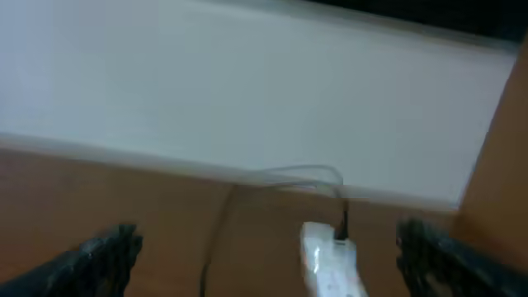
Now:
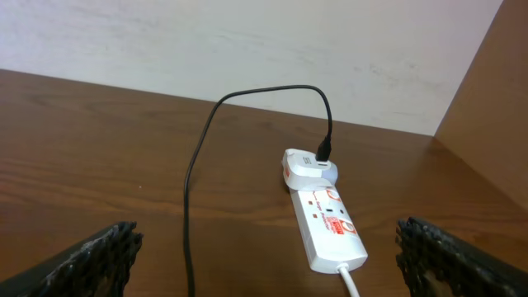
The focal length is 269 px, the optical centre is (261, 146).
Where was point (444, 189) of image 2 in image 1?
hidden
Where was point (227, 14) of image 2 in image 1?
[247, 105]
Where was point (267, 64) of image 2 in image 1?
[285, 146]
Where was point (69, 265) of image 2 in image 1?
on the gripper
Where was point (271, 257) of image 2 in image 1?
out of view
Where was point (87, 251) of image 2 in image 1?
on the gripper
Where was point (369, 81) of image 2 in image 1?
[384, 159]
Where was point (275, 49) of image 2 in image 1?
[291, 133]
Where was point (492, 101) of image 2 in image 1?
[516, 179]
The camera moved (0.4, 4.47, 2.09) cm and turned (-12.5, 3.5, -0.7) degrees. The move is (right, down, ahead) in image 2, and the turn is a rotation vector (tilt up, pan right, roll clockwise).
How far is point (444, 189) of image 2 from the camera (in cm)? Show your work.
Same point in image 1: hidden, so can't triangulate
Estimated depth ≈ 47.6 cm
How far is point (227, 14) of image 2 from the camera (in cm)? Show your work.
Same point in image 1: (247, 105)
Lens distortion: small
Corrected for the turn = (247, 105) rotated by (12.5, -3.5, 0.7) degrees = (230, 41)
Disparity in y = 41 − 14 = 27 px
Pixels from centre = 41 − 146 = -105 px
Depth = (focal length × move down − pixels from centre × move ahead) / disparity = (269 × 4.47 − (-105) × 2.09) / 27 = (1202.43 − (-219.45)) / 27 = 1421.88 / 27 = 52.7 cm
